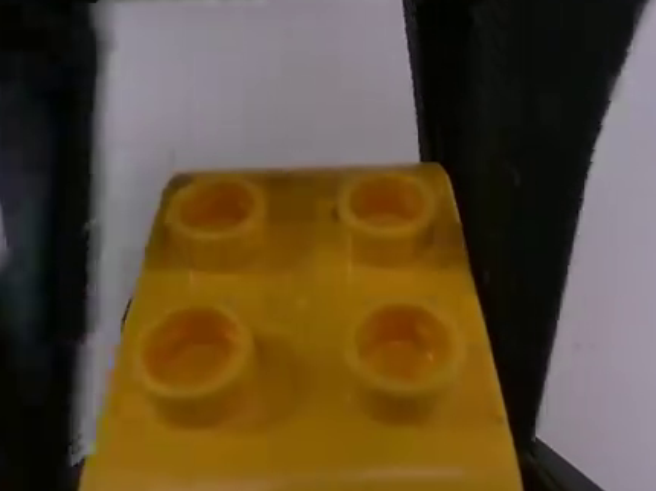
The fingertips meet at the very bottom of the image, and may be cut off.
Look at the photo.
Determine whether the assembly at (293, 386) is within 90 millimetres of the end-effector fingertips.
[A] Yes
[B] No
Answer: [A] Yes
